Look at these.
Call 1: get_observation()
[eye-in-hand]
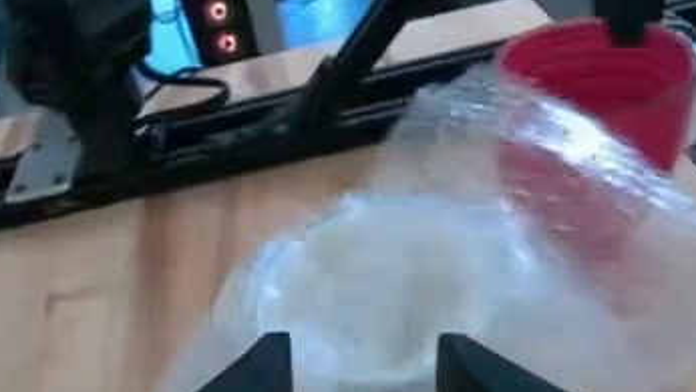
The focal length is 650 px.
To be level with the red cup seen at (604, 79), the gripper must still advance 0.233 m.
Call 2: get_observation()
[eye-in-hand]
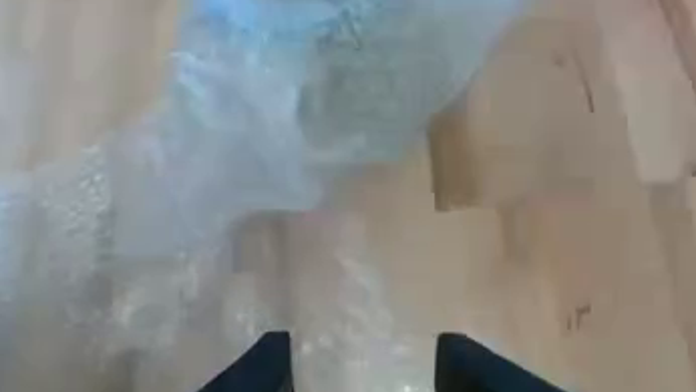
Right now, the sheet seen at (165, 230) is 0.262 m from the gripper tips.
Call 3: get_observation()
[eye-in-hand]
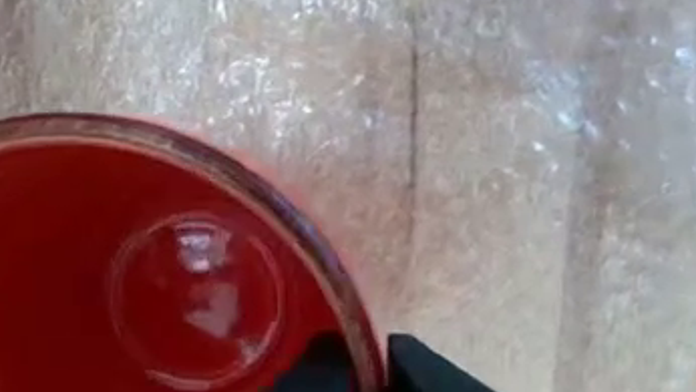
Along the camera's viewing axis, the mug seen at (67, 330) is 0.152 m out.
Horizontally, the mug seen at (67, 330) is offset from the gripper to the left.
